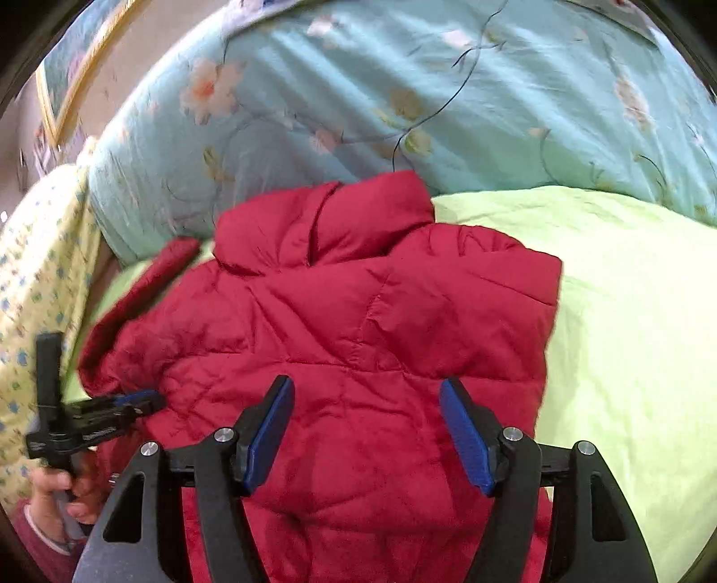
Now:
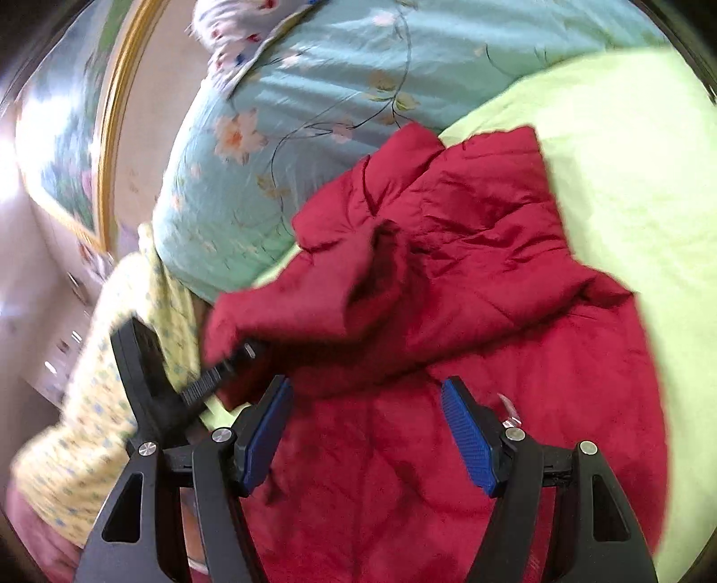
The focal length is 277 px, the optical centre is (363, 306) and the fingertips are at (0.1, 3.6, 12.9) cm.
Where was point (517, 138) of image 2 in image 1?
[539, 273]
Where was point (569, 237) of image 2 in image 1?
[538, 424]
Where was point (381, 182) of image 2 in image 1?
[338, 227]
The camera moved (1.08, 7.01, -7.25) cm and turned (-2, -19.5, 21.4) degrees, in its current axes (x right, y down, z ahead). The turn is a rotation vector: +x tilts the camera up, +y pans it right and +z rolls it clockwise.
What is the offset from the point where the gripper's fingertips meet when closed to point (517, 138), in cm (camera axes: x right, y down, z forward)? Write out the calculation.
Match in image 1: (539, 273)
Lens distortion: too large to triangulate
Estimated depth ≈ 17.9 cm
Right of the camera ≈ 13.3 cm
Down from the camera ≈ -14.5 cm
From the fingertips = (right, down, depth) − fingertips = (13.3, -14.5, 17.9) − (0.1, 3.6, 12.9) = (13.2, -18.1, 5.0) cm
Between the fingers? no
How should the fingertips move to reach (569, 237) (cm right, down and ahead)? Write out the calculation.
Match in image 1: (538, 424)
Lens distortion: noticeable, but triangulation still works here
Corrected for the turn = (538, 424) rotated by (2, 19.5, -21.4) degrees = (758, 336)
Disparity in x = 758 − 569 = 189 px
Pixels from centre = 758 − 363 = 395 px
Depth = (focal length × move right − pixels from centre × move ahead) ÷ disparity = (277 × 1.08 − 395 × (-7.25)) ÷ 189 = (299.16 − (-2863.75)) ÷ 189 = 3162.91 ÷ 189 = 16.7 cm
Right of the camera ≈ 16.2 cm
Down from the camera ≈ -5.4 cm
From the fingertips = (right, down, depth) − fingertips = (16.2, -5.4, 16.7) − (0.1, 3.6, 12.9) = (16.1, -9.0, 3.8) cm
Between the fingers? no
